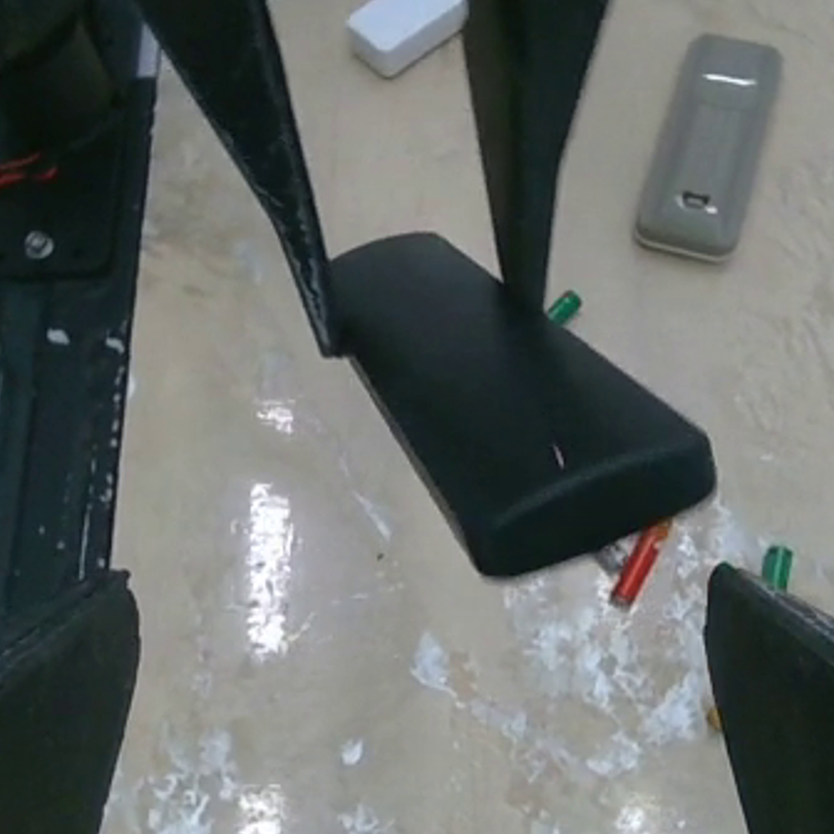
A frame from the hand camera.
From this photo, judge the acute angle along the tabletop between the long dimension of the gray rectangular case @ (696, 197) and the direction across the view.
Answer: 71 degrees
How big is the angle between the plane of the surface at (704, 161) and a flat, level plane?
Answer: 2 degrees
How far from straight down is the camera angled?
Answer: 26 degrees
